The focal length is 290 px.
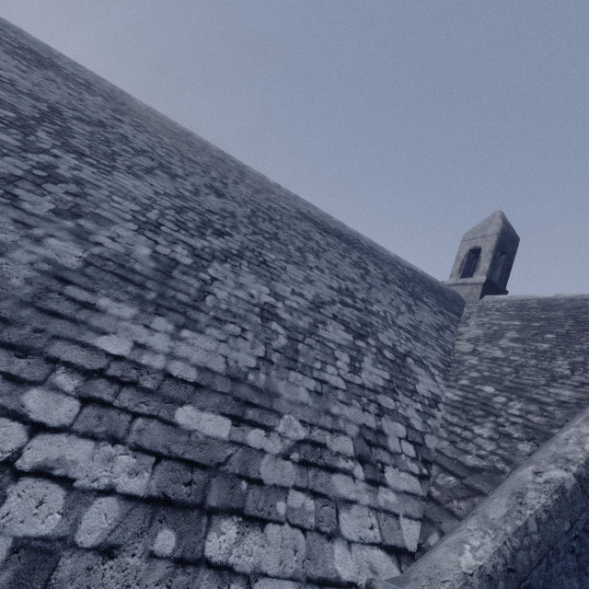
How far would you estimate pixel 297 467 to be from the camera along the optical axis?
300 centimetres

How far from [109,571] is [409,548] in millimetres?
2774

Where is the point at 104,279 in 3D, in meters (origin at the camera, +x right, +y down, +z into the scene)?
(-2.15, -0.17, 3.32)

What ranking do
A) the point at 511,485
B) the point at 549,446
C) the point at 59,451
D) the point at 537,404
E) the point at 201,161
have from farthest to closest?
the point at 201,161
the point at 537,404
the point at 549,446
the point at 511,485
the point at 59,451

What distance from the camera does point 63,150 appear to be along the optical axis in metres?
4.64

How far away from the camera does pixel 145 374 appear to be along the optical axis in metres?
2.83

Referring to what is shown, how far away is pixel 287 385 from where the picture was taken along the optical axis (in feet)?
12.0

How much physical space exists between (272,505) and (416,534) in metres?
1.76

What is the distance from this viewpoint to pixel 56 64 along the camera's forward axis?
277 inches

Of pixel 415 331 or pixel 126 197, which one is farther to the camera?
pixel 415 331

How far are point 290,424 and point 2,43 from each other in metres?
9.95

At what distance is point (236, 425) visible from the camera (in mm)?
2953

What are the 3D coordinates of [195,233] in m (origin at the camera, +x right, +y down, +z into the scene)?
(-1.64, -1.01, 4.87)

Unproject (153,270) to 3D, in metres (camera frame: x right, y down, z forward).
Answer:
(-1.83, -0.32, 3.81)

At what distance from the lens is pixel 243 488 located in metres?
2.59

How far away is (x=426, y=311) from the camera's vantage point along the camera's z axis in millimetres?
8086

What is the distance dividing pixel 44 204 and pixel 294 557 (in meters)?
4.63

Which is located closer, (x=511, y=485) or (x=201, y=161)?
(x=511, y=485)

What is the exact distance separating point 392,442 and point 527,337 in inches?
194

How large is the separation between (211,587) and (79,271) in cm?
312

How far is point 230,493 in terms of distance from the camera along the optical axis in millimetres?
2510

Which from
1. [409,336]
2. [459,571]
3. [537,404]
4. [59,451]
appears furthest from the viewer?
[409,336]

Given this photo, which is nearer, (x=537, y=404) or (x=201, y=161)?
(x=537, y=404)
